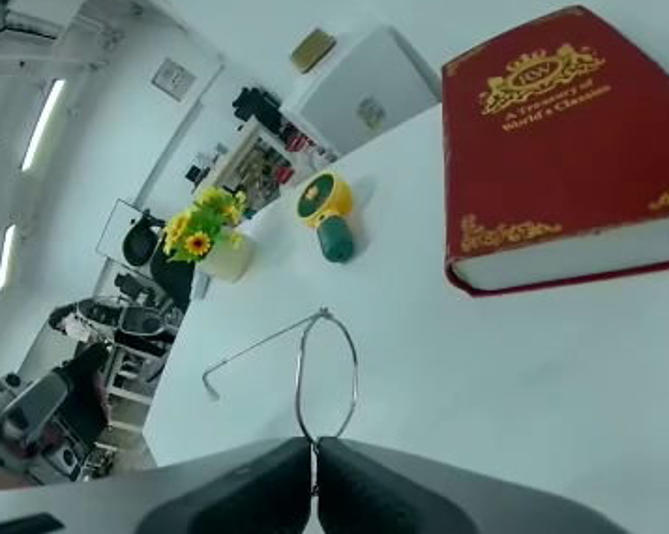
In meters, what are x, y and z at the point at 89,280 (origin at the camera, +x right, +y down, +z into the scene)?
(-5.052, 0.148, 4.748)

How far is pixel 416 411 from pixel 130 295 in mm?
6535

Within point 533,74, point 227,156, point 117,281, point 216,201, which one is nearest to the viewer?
point 533,74

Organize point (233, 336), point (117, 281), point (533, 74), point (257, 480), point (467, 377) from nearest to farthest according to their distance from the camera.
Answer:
point (257, 480), point (467, 377), point (533, 74), point (233, 336), point (117, 281)

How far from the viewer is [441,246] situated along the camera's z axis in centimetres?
24.0

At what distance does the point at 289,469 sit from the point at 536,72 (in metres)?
0.317

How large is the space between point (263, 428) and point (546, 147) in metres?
0.356

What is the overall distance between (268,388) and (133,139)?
5479mm

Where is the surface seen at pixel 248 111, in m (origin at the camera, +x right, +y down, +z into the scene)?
(-1.359, -2.547, 4.278)

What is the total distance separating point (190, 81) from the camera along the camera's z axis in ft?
13.008

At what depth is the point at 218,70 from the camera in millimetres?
4037

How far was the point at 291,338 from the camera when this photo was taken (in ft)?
1.072

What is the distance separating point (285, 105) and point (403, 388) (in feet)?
2.407

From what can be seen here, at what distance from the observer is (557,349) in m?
0.138

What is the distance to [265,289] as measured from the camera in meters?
0.442

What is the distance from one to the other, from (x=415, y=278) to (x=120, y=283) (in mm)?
6495

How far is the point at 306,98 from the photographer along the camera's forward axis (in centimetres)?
59.3

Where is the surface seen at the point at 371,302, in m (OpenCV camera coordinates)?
(0.035, 0.033, 0.264)

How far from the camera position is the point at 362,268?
0.299 m

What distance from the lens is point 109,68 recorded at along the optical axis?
3.331 meters

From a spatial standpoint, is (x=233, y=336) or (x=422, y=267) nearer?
(x=422, y=267)

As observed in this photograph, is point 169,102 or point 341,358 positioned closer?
point 341,358

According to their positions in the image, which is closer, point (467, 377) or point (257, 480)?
point (257, 480)
